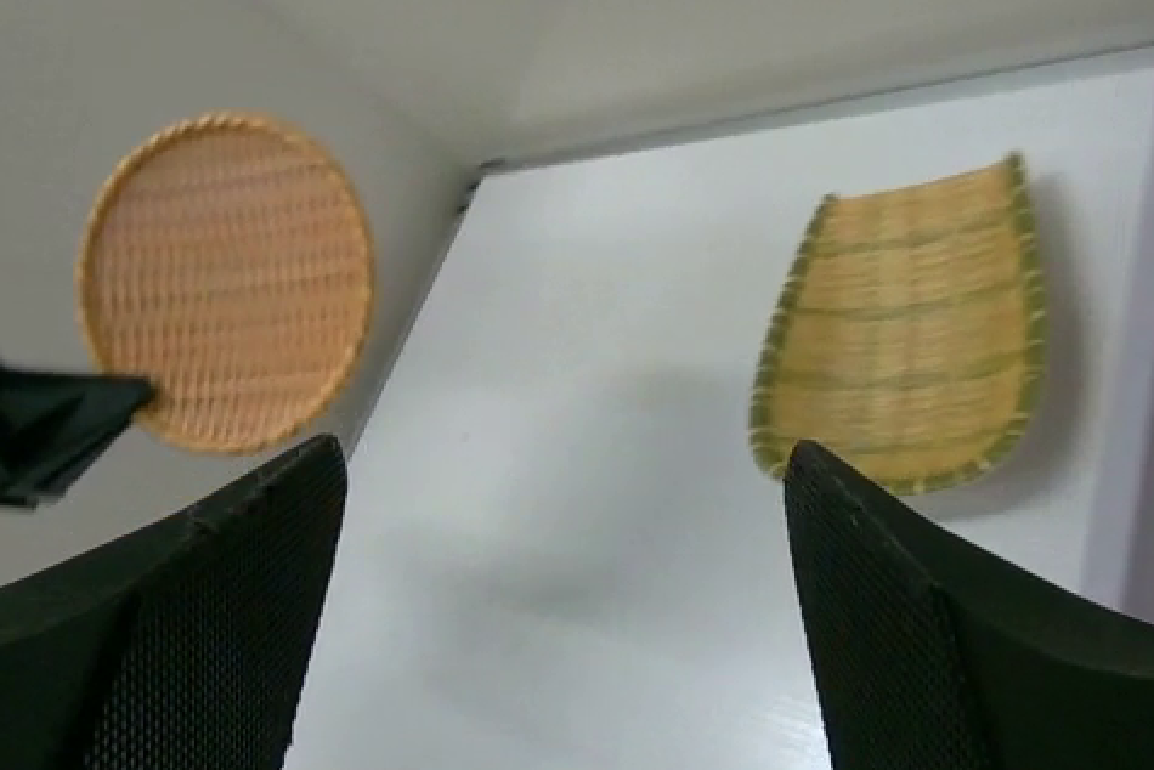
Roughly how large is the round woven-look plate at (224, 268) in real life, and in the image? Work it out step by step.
Actual span ≈ 17.4 cm
Opposite edges: (225, 112), (225, 453)
Span in the image = 453 - 112 = 341 px
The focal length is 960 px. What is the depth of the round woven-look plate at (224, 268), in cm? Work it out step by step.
Depth = focal length · actual span / span in the image = 960 · 17.4 / 341 = 49.0 cm
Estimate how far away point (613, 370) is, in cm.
71.6
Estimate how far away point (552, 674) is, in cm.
60.7
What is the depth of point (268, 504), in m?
0.116
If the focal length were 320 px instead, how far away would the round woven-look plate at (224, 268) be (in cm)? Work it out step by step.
Depth = focal length · actual span / span in the image = 320 · 17.4 / 341 = 16.3 cm
